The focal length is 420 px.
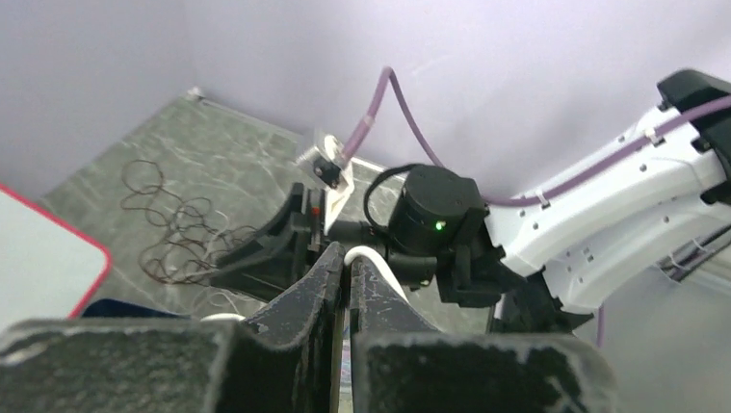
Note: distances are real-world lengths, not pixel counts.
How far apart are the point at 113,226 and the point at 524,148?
2.227 ft

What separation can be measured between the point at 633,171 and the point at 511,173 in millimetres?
444

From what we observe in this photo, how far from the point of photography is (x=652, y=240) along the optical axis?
1.264ft

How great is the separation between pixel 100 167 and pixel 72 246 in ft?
0.761

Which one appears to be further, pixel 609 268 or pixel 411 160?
pixel 411 160

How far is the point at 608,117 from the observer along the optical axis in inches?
24.84

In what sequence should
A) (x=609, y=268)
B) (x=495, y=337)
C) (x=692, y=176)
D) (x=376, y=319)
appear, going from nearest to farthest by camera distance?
(x=495, y=337)
(x=376, y=319)
(x=692, y=176)
(x=609, y=268)

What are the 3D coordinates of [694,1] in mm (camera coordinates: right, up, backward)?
(404, 251, -499)

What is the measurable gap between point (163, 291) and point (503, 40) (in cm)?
60.6

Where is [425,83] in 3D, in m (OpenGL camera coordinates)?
(0.102, 0.209, -0.703)

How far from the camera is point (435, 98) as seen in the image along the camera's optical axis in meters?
0.715

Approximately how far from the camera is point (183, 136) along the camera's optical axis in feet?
2.567

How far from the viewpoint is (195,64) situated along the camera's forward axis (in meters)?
0.860

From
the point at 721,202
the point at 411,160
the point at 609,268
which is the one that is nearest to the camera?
the point at 721,202

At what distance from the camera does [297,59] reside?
762 millimetres

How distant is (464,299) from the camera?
398 mm

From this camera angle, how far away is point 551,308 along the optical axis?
47.8 cm

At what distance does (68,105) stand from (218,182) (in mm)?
247

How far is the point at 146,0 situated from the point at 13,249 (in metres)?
0.454

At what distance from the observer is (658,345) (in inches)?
25.13

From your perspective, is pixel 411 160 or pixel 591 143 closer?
pixel 591 143

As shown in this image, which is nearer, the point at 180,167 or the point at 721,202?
the point at 721,202

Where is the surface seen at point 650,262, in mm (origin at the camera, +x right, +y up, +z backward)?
(282, -55, -406)
